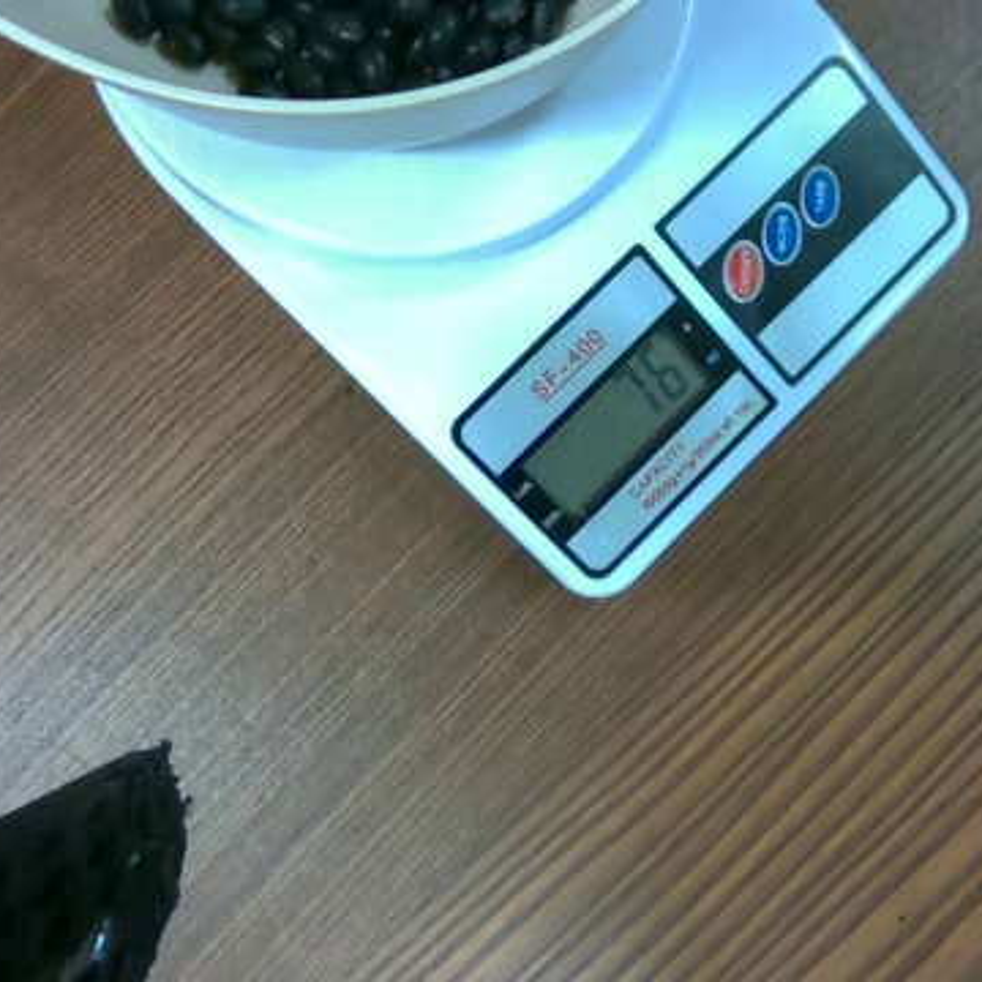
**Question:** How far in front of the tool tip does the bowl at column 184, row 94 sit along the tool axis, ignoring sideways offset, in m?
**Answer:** About 0.072 m, forward only.

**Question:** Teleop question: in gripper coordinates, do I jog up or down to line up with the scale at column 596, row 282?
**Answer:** It's up.

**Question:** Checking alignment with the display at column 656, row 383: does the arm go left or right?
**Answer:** Going by the photo, right.

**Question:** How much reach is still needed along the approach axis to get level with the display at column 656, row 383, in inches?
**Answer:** Roughly 5.8 in.

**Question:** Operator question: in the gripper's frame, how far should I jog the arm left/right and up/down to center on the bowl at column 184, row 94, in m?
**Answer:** It's 0.063 m left and 0.068 m up.

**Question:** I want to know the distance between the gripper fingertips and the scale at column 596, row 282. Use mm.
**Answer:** It's 153 mm.

